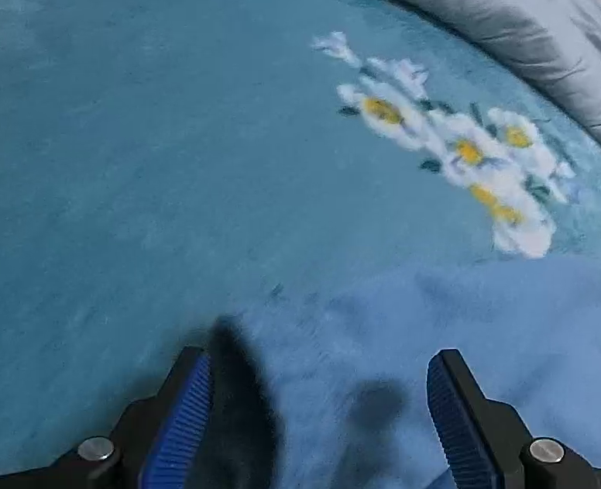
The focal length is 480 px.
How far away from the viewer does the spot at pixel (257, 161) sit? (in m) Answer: 0.189 meters, roughly.
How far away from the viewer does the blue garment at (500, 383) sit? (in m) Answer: 0.192 meters, roughly.
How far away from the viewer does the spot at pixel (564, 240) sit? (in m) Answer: 0.289 meters, roughly.
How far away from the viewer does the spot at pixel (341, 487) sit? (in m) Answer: 0.131 meters, roughly.
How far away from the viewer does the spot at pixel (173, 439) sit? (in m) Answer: 0.086 meters, roughly.
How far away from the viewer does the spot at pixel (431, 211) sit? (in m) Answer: 0.233 meters, roughly.
